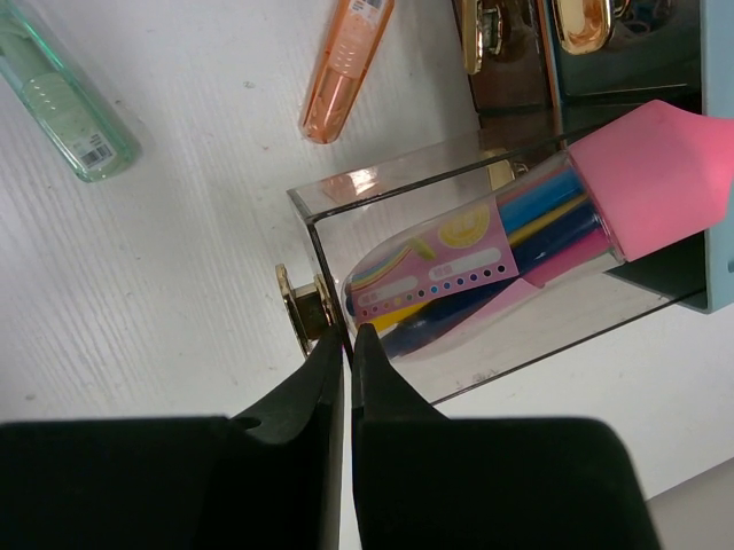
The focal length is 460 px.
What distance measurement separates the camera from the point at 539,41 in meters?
0.196

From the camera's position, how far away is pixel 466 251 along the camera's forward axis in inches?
5.76

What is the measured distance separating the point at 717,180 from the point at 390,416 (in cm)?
11.3

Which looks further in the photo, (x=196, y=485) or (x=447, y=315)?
(x=447, y=315)

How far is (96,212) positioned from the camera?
232mm

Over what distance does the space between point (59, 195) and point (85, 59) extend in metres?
0.067

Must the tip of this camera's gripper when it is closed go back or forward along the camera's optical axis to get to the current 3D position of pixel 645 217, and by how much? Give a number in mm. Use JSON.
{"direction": "back", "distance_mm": 21}

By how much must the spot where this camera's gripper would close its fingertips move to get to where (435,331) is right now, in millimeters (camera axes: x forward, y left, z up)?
(5, -28, 1)

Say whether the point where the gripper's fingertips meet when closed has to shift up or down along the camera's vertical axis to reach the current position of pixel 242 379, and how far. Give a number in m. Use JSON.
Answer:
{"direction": "down", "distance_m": 0.044}

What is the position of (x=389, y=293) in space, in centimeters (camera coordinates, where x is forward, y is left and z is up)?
(15.6, -0.7, -0.5)

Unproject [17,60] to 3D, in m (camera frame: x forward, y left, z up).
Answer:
(0.196, 0.153, 0.095)

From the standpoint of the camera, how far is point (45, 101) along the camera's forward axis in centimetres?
20.1

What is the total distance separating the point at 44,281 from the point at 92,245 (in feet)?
0.101

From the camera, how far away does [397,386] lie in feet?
0.305

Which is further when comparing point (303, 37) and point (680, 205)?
point (303, 37)

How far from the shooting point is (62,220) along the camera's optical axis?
0.229 meters

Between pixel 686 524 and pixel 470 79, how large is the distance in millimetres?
451

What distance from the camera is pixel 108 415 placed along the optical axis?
26.2cm

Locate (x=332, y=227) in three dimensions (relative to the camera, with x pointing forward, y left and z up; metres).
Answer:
(0.266, 0.022, 0.030)

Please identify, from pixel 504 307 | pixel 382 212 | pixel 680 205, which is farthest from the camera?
pixel 382 212

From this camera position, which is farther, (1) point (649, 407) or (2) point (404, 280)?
(1) point (649, 407)

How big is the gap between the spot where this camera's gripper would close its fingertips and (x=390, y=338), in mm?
15

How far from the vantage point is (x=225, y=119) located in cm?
23.7

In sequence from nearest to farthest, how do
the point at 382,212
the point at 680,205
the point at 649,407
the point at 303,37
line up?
1. the point at 680,205
2. the point at 303,37
3. the point at 382,212
4. the point at 649,407

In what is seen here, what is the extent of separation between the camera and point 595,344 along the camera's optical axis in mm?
360

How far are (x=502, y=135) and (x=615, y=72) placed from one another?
0.053 meters
